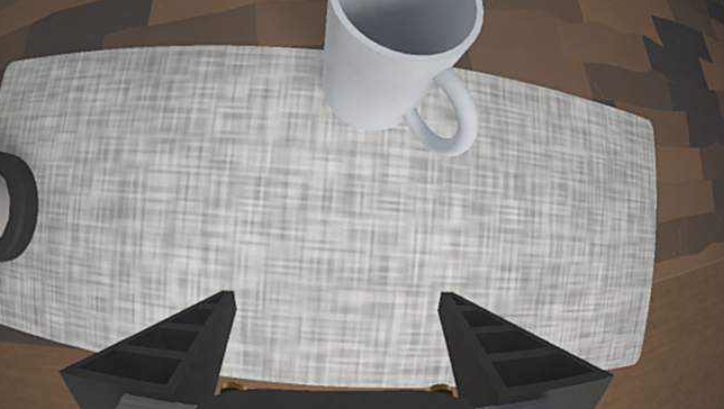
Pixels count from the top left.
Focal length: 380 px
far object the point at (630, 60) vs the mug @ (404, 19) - the point at (630, 60)
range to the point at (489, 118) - 260 millimetres
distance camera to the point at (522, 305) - 255 millimetres
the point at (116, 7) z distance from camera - 229 millimetres
